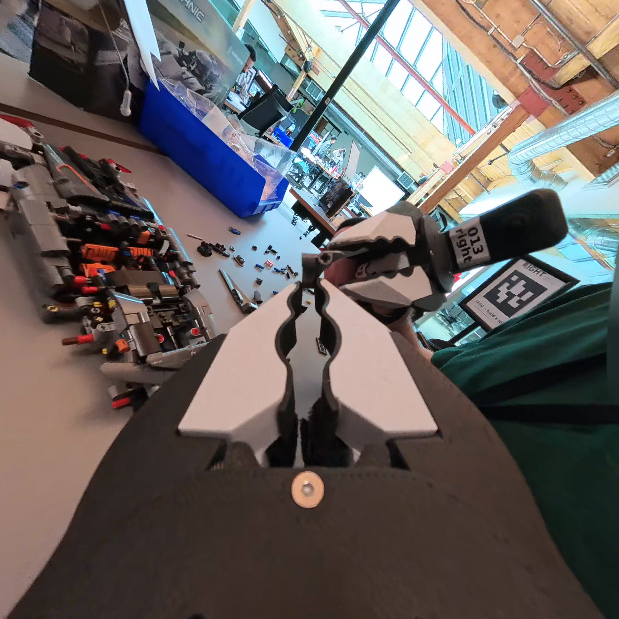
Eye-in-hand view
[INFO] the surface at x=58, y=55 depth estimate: 0.391 m
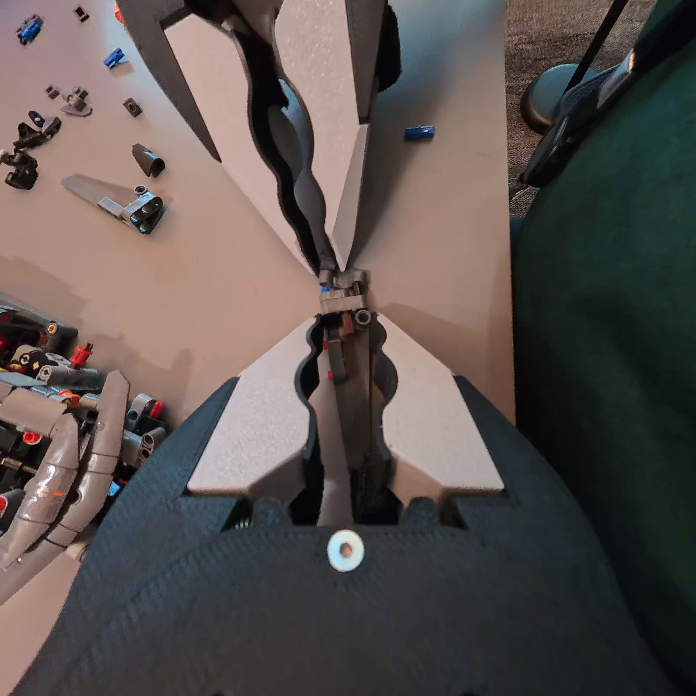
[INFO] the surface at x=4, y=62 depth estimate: 0.237 m
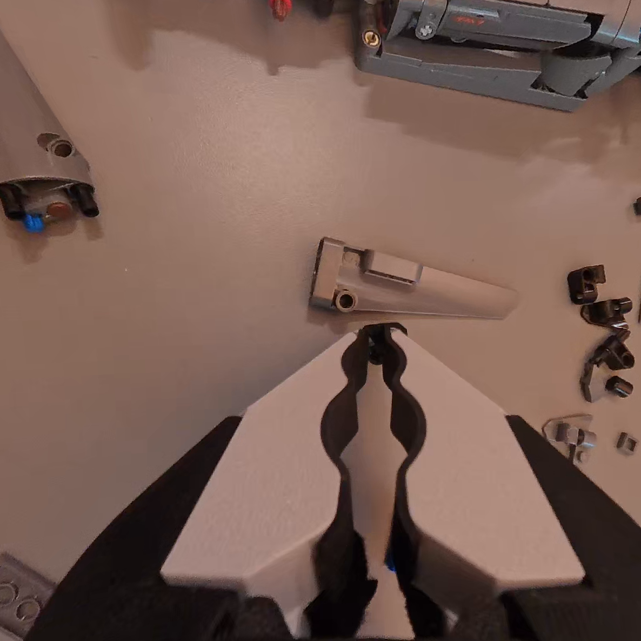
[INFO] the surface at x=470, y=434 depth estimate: 0.084 m
